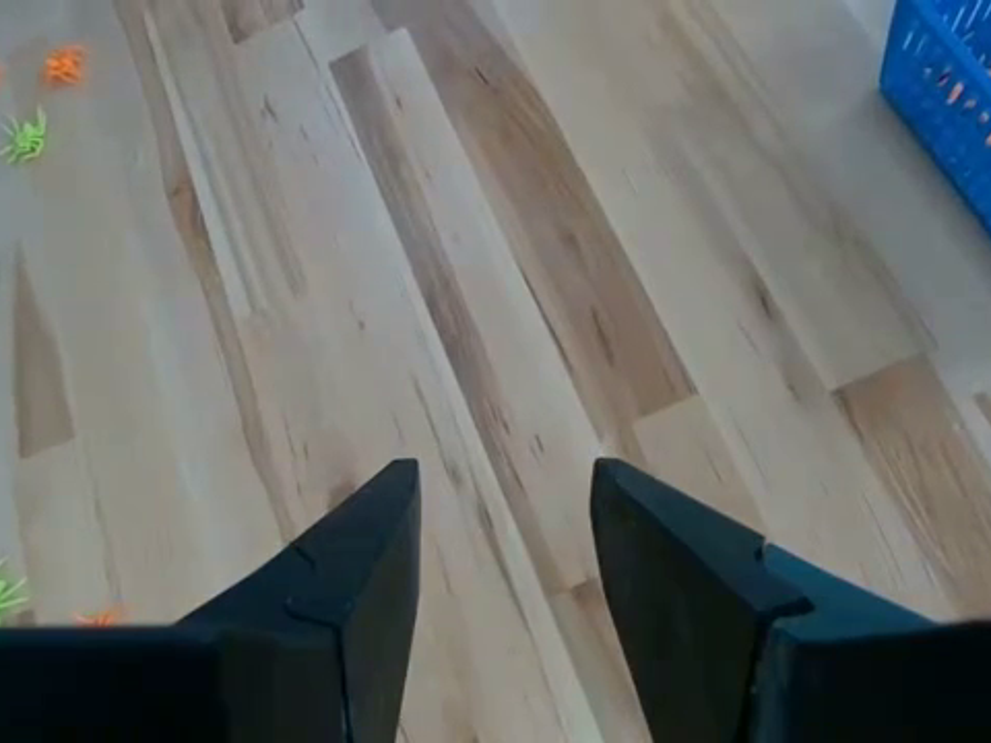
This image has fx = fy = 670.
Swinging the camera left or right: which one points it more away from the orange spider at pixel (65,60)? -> right
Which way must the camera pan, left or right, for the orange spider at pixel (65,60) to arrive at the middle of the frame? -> left
